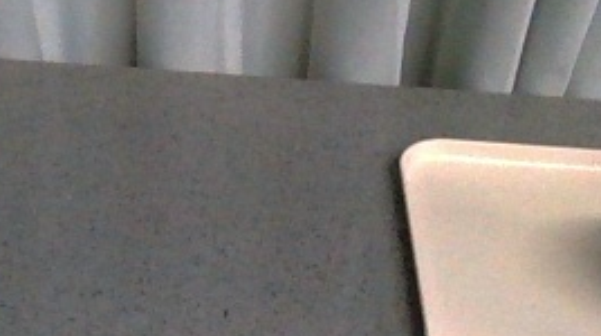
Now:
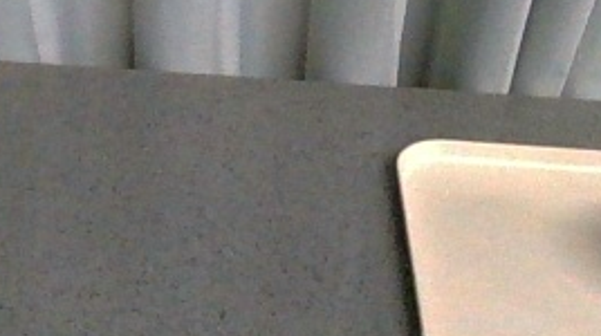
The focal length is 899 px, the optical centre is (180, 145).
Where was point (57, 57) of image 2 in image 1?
[60, 55]
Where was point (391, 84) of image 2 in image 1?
[394, 83]
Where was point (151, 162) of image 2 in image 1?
[153, 160]
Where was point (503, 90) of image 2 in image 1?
[506, 90]
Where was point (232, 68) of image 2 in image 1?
[234, 66]
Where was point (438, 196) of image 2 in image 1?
[441, 195]
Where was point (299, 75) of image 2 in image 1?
[302, 73]
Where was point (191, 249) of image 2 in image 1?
[194, 248]
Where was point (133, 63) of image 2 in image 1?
[136, 62]
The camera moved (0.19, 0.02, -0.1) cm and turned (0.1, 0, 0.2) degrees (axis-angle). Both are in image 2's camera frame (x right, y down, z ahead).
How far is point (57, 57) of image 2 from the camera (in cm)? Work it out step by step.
In image 1: (60, 55)
Lens distortion: small
With the camera's turn undone = (60, 55) rotated by (-0.1, 0, -0.2) degrees = (60, 57)
Parallax in x = 60 - 57 = 3 px, too small to triangulate
Estimated depth ≈ 71.7 cm
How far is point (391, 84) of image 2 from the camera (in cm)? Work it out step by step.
In image 1: (394, 83)
Lens distortion: small
With the camera's turn undone = (394, 83) rotated by (-0.1, 0, -0.2) degrees = (394, 84)
Parallax in x = 394 - 391 = 3 px, too small to triangulate
Estimated depth ≈ 69.7 cm
